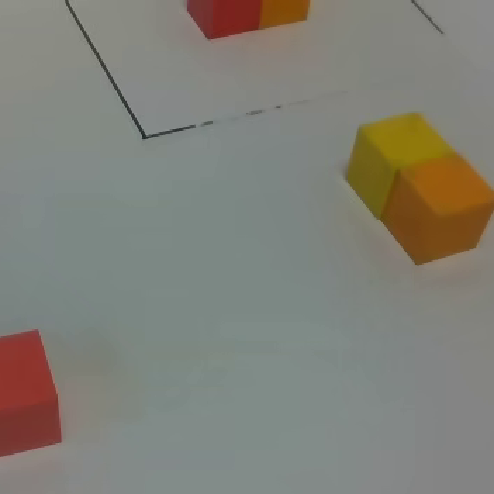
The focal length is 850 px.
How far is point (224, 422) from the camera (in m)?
0.421
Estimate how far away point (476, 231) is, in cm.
47.7
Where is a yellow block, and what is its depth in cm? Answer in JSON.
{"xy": [393, 144], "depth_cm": 48.4}
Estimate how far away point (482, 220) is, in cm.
47.0
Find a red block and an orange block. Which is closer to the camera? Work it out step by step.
Red block: at (6, 373), depth ≈ 38.6 cm
Orange block: at (441, 207), depth ≈ 45.6 cm
Depths: 38.6 < 45.6
Closer to the camera: red block
